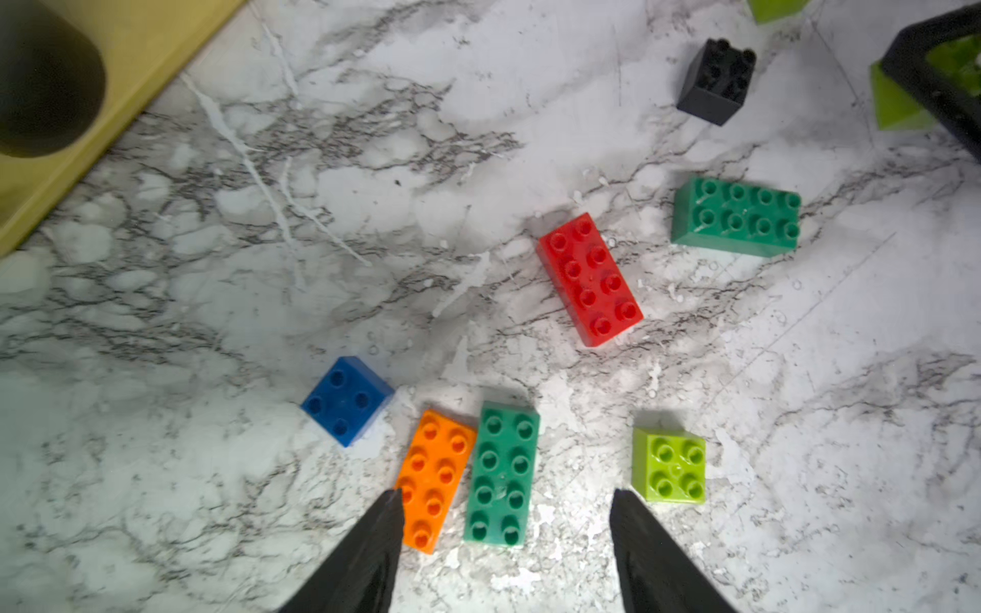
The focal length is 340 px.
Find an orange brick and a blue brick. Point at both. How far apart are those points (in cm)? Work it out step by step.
Orange brick: pixel (437, 458), depth ≈ 18.0 cm
Blue brick: pixel (352, 394), depth ≈ 17.0 cm
Offset across the image ≈ 5.2 cm
Depth offset = 18.0 − 17.0 = 1.0 cm
Distance = √(offset across the image² + depth offset²) = √(5.2² + 1.0²) = 5.3 cm
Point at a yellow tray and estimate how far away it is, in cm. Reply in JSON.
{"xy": [148, 34], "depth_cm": 19.2}
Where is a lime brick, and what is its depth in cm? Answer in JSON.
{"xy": [669, 454], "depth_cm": 17.6}
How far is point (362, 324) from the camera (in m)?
0.190
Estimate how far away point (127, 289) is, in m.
0.185
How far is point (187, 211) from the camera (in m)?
0.189
